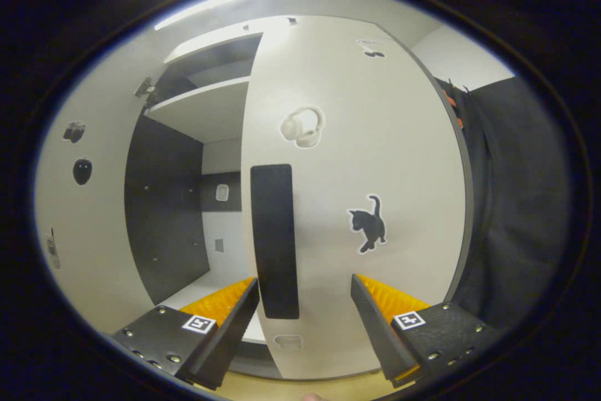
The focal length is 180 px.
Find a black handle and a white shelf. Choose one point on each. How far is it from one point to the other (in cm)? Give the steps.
Black handle: at (274, 239), depth ≈ 13.1 cm
White shelf: at (207, 111), depth ≈ 29.4 cm
Offset across the image ≈ 31.6 cm
Depth offset = 29.4 − 13.1 = 16.3 cm
Distance = √(offset across the image² + depth offset²) = √(31.6² + 16.3²) = 35.6 cm
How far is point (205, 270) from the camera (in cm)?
42.3
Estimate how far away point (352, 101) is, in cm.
15.4
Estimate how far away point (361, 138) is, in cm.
15.5
